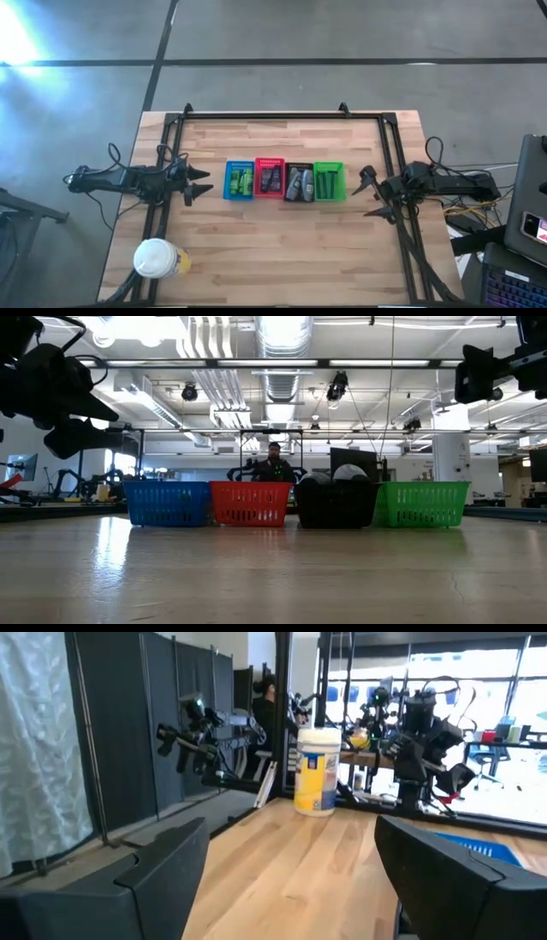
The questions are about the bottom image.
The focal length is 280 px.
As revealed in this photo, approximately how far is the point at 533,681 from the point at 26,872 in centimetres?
547.5

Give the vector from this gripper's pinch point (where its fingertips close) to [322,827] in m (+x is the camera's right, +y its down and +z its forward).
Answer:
(0.103, 0.075, 0.528)

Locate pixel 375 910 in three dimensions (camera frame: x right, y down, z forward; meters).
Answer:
(0.138, 0.169, 0.377)

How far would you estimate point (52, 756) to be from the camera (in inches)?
74.34

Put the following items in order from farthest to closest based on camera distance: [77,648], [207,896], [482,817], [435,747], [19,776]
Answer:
[77,648] > [19,776] > [482,817] > [435,747] > [207,896]

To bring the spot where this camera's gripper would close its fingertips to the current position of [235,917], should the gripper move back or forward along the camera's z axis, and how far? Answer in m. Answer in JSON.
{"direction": "forward", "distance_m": 0.245}

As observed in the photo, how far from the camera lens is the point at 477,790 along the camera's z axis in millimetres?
3671

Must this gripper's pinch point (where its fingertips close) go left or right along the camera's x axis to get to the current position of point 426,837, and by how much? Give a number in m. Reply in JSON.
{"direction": "right", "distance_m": 0.036}

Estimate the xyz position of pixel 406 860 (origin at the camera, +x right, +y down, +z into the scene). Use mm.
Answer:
(42, 23, 87)

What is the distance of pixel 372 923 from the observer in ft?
1.15

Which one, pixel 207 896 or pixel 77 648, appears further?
pixel 77 648

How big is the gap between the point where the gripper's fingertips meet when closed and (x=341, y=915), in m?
0.31

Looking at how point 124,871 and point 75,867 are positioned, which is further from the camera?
point 75,867

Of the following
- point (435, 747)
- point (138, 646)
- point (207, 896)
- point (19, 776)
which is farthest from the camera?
point (138, 646)

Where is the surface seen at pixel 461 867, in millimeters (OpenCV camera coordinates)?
(45, 20, 66)

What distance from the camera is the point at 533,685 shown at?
11.268 feet

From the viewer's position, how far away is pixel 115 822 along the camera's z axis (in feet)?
7.85

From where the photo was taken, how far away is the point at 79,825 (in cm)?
209.3

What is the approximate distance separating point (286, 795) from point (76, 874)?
1.88m

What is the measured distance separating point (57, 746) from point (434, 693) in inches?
89.38

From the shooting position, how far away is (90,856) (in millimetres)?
2144

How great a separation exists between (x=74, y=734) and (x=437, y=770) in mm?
2308

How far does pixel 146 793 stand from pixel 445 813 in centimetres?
256.6

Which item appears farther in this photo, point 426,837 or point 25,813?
point 25,813

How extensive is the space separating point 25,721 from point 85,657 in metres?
0.65

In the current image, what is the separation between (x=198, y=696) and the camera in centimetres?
85.3

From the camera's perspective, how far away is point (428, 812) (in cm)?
69.5
